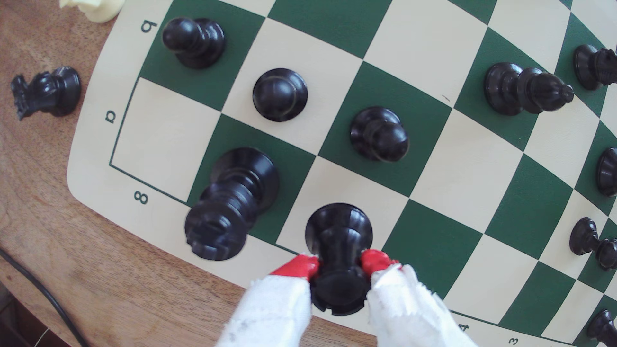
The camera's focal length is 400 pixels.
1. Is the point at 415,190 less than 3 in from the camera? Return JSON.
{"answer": false}
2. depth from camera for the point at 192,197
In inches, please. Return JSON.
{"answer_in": 5.4}
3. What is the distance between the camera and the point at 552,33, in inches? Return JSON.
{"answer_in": 5.0}
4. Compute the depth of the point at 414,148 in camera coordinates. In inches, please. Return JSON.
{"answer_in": 5.4}
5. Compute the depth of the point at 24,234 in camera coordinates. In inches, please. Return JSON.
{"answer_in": 5.6}
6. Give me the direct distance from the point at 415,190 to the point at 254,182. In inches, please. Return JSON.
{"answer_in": 2.3}
